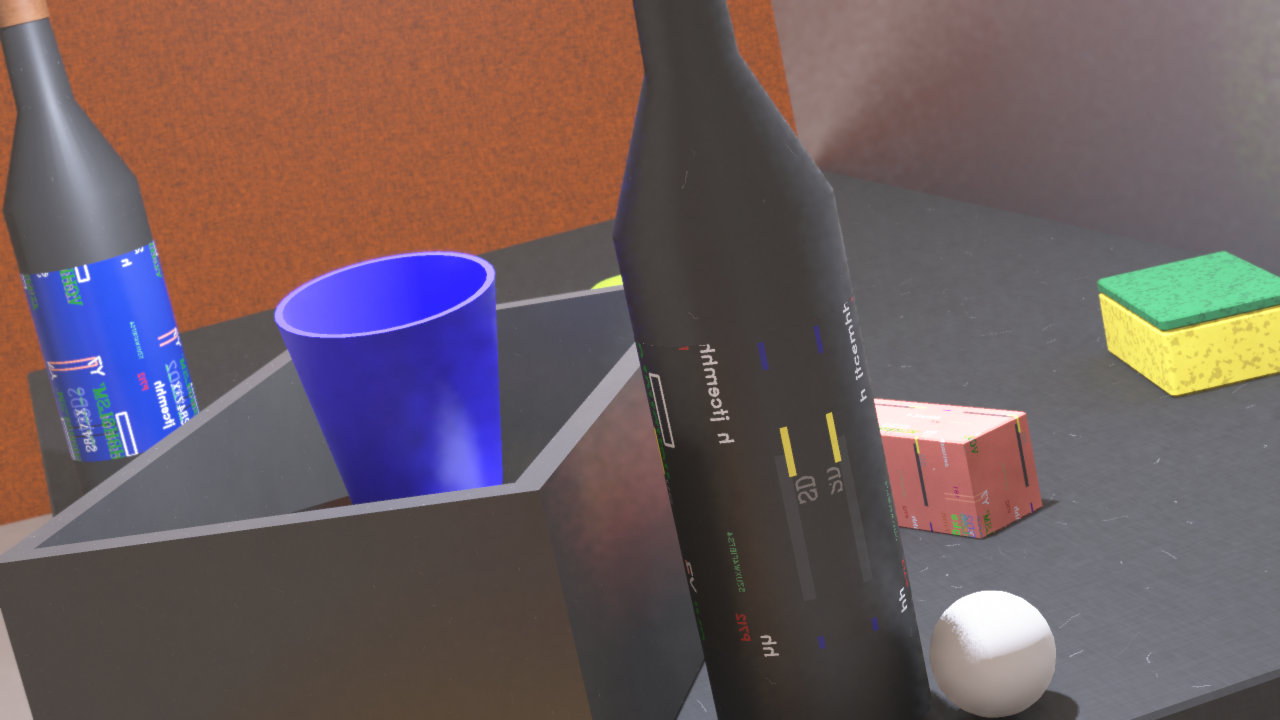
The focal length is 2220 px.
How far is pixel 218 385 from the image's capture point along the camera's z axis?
158.0cm

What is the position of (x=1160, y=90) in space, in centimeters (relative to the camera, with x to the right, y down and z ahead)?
(31.4, -16.2, 133.6)

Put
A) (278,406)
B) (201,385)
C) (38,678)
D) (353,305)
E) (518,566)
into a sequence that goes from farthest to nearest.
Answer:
(201,385) → (278,406) → (353,305) → (38,678) → (518,566)

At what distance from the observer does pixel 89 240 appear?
47.88 inches

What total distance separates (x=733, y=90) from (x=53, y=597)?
0.287 meters

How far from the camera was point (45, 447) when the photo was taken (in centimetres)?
150.2

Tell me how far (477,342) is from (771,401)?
0.166 metres

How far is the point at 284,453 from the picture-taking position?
96.7cm

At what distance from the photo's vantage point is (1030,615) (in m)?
0.745

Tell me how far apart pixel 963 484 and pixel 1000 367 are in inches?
10.58

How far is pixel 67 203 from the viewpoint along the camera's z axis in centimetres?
121.0

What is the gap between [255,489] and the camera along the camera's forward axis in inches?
36.79

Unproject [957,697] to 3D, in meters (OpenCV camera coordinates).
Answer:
(0.107, 0.114, 0.746)

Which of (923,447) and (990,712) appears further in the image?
(923,447)

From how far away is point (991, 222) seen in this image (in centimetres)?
156.2

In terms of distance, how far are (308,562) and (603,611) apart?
100 millimetres

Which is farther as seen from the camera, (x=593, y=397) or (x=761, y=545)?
(x=593, y=397)
